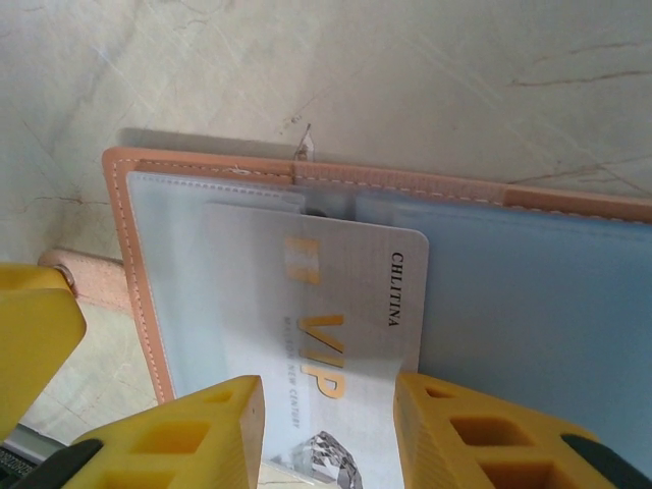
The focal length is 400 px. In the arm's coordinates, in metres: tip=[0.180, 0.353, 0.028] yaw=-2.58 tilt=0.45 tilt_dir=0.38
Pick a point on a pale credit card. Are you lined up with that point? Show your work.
Pale credit card: at (318, 306)
Where the gripper would land: (341, 376)
Offset right in the image: about -0.006 m
Offset up in the image: about 0.019 m
Image right, in the arm's axes = (cos(yaw), sin(yaw)) = (cos(-2.58), sin(-2.58)) = (-0.846, -0.533)
Image up, in the arm's axes = (-sin(yaw), cos(yaw)) = (0.533, -0.846)
Move = offset right * image right + offset up * image up = -0.006 * (-0.846, -0.533) + 0.019 * (0.533, -0.846) = (0.015, -0.013) m
New position = tip + move = (0.180, 0.353) + (0.015, -0.013) = (0.195, 0.340) m
Length of the move = sqrt(0.015^2 + (-0.013)^2) = 0.01985 m
Lined up (within 0.02 m)? 0.01985 < 0.02, so yes
